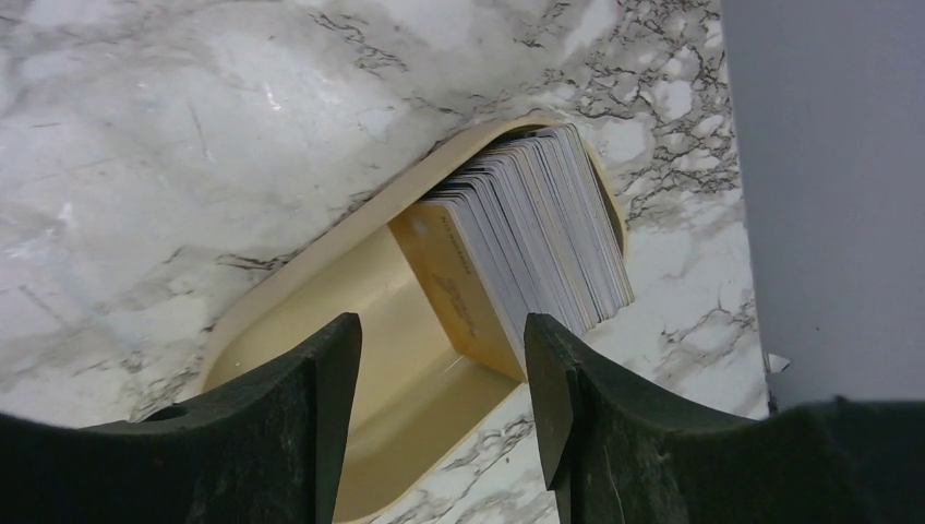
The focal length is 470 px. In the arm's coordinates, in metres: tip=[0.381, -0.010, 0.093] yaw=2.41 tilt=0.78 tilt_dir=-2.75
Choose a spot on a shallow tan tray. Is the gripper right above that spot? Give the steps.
Shallow tan tray: at (429, 393)
Where the gripper would land: (385, 277)
Offset right in the image ~ 0.019 m
Offset up in the image ~ -0.061 m
Image right, in the arm's axes = (cos(yaw), sin(yaw)) = (cos(2.41), sin(2.41)) = (-0.744, 0.668)
Image up, in the arm's axes = (-sin(yaw), cos(yaw)) = (-0.668, -0.744)
Move = offset right * image right + offset up * image up = 0.019 * (-0.744, 0.668) + (-0.061) * (-0.668, -0.744) = (0.027, 0.058) m
New position = tip + move = (0.381, -0.010) + (0.027, 0.058) = (0.408, 0.048) m
Length of the move = sqrt(0.027**2 + 0.058**2) = 0.064 m
Lined up (within 0.02 m)? 0.064 >= 0.02, so no
